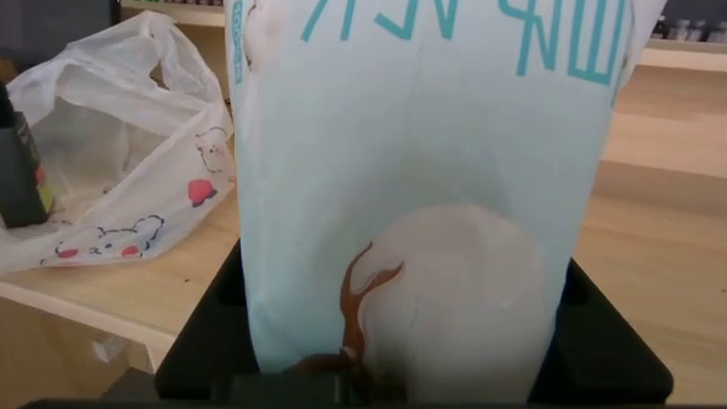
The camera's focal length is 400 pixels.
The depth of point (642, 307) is 32.9 cm.
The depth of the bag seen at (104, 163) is 47.7 cm.
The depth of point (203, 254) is 36.3 cm.
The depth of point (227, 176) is 42.1 cm.
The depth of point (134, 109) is 45.1 cm.
